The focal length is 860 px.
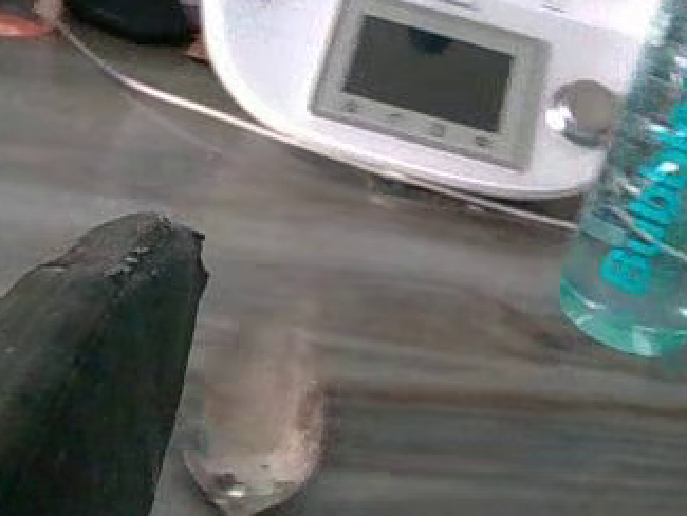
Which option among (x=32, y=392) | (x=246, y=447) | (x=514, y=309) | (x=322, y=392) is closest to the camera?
(x=32, y=392)

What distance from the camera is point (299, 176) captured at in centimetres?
46.5

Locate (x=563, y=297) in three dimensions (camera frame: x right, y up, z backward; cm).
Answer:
(10.3, -1.8, -39.4)

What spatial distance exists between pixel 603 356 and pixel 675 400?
0.035 metres

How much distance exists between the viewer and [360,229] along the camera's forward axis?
0.424 metres

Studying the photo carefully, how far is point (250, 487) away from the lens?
9.94 inches

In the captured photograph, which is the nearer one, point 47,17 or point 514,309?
point 514,309

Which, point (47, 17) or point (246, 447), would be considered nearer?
point (246, 447)

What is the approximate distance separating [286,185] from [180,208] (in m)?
0.071

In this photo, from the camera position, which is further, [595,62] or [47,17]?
[47,17]

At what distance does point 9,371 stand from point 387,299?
0.305 m

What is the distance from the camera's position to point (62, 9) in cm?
60.8

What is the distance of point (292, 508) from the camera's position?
0.249 meters

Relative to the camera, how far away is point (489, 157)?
1.514ft

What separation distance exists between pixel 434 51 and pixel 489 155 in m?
0.069

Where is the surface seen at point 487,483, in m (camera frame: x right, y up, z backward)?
(0.047, -0.072, -0.278)

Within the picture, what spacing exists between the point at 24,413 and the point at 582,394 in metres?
0.302

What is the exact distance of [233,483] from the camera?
253 millimetres

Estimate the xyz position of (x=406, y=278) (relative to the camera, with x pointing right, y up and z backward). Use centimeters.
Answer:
(3.0, -0.9, -39.1)

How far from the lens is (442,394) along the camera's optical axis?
31.6 centimetres

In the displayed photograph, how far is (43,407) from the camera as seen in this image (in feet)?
0.215

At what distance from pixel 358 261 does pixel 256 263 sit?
0.050 m

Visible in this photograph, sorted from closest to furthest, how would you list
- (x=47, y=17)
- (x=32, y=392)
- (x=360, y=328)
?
(x=32, y=392), (x=360, y=328), (x=47, y=17)
